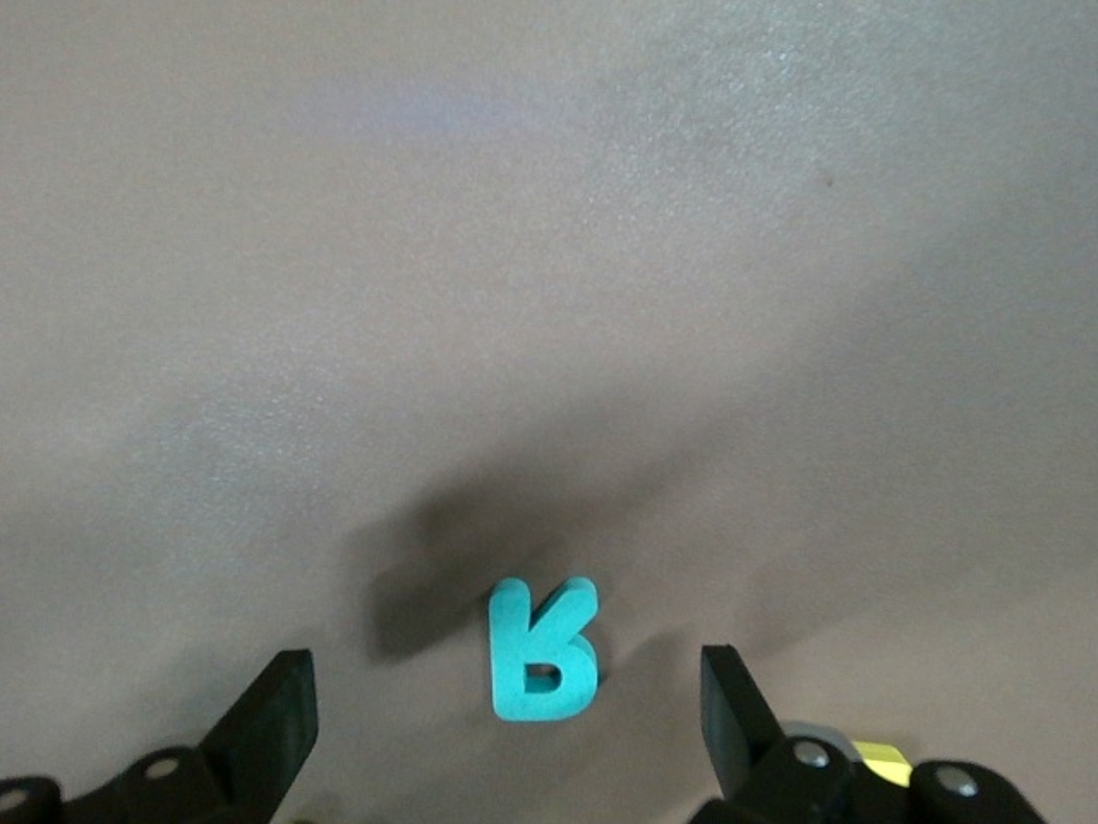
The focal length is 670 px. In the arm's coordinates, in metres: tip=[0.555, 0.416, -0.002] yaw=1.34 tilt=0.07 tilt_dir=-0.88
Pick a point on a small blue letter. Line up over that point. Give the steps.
Small blue letter: at (539, 642)
Spot straight below the gripper: (508, 656)
Error right in the picture ≈ 0.008 m
Error up in the picture ≈ 0.006 m
Picture right, in the arm's axes = (cos(yaw), sin(yaw)) = (cos(1.34), sin(1.34)) = (0.229, 0.973)
Picture up, in the arm's axes = (-sin(yaw), cos(yaw)) = (-0.973, 0.229)
Move = error right · picture right + error up · picture up = 0.008 · (0.229, 0.973) + 0.006 · (-0.973, 0.229) = (-0.004, 0.009) m
New position = tip + move = (0.555, 0.416) + (-0.004, 0.009) = (0.551, 0.425) m
Distance to move = √((-0.004)² + 0.009²) = 0.010 m
Already lined up (within 0.02 m)? 0.010 < 0.02, so yes
